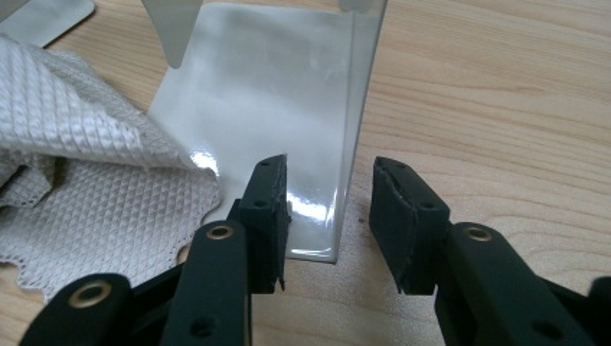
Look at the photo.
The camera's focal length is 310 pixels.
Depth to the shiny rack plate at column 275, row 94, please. Approximately 6 inches.
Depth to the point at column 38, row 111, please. Approximately 3 inches.
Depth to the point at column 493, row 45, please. Approximately 6 inches.
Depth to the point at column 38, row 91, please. Approximately 4 inches.
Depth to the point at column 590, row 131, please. Approximately 5 inches.
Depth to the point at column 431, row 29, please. Approximately 6 inches.
